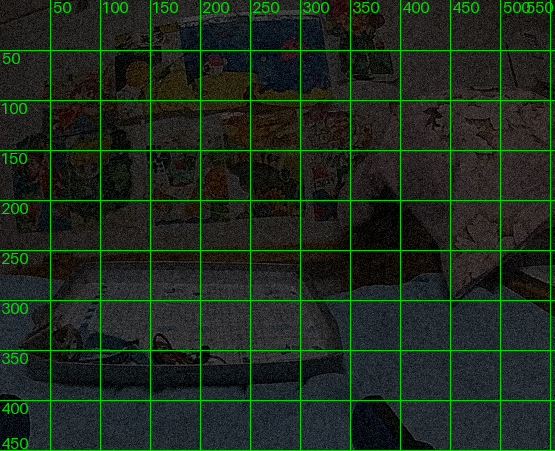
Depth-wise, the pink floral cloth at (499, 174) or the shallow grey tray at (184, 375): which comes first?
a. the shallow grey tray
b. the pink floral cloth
a
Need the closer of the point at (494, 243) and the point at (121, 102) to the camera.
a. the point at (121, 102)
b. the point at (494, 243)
b
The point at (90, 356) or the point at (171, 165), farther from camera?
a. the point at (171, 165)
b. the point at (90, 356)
a
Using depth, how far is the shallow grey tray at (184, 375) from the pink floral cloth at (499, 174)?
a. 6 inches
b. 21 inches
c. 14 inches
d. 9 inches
b
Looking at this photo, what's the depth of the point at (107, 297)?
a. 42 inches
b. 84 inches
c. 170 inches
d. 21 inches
d
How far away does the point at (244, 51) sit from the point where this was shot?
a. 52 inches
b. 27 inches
a
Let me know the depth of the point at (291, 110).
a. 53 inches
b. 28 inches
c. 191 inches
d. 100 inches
a
